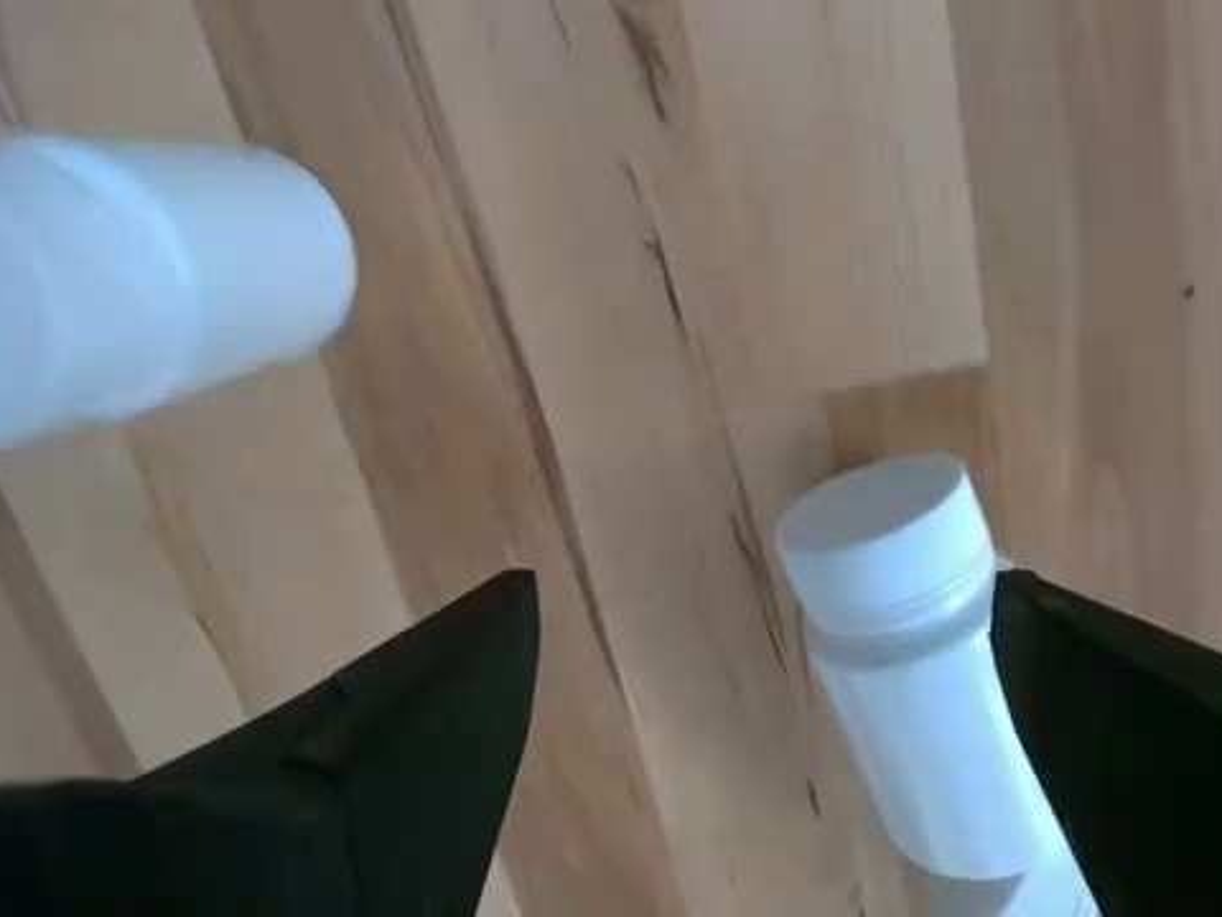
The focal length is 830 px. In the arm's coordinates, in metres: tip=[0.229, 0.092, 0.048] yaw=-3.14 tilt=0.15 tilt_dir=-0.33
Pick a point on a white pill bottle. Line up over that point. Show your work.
White pill bottle: pixel (905, 666)
Going straight down, the gripper lands at: (799, 454)
Error right in the picture ≈ 0.019 m
Error up in the picture ≈ -0.022 m
Picture right, in the arm's axes = (cos(yaw), sin(yaw)) = (cos(-3.14), sin(-3.14)) = (-1.000, -0.002)
Picture up, in the arm's axes = (-sin(yaw), cos(yaw)) = (0.002, -1.000)
Move = error right · picture right + error up · picture up = 0.019 · (-1.000, -0.002) + (-0.022) · (0.002, -1.000) = (-0.019, 0.022) m
Target = tip + move = (0.229, 0.092) + (-0.019, 0.022) = (0.210, 0.114) m
Length of the move = √((-0.019)² + 0.022²) = 0.029 m
Lined up to begin with (within 0.02 m)? 0.029 ≥ 0.02, so no
